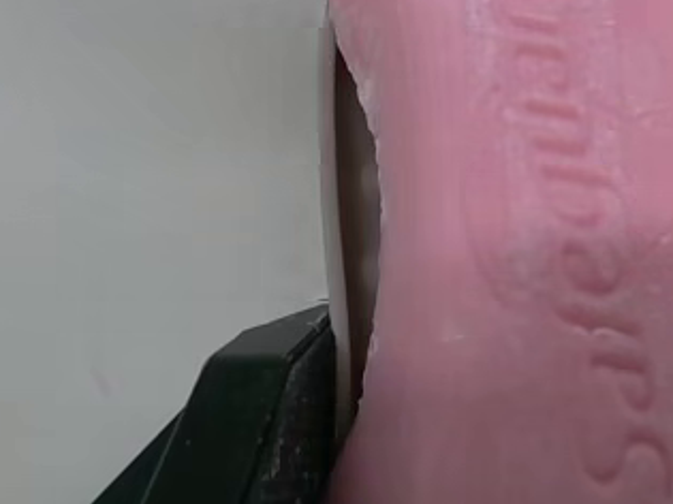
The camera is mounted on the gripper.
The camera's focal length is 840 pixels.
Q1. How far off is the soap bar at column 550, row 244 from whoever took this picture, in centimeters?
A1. ~7.4 cm.

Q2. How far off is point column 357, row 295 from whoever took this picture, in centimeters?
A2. ~9.0 cm.

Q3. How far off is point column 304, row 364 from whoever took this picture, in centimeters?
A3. ~8.2 cm.

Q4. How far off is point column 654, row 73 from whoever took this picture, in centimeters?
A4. ~7.6 cm.

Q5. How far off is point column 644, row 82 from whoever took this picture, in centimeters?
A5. ~7.6 cm.

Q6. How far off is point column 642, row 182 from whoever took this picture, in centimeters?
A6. ~7.4 cm.

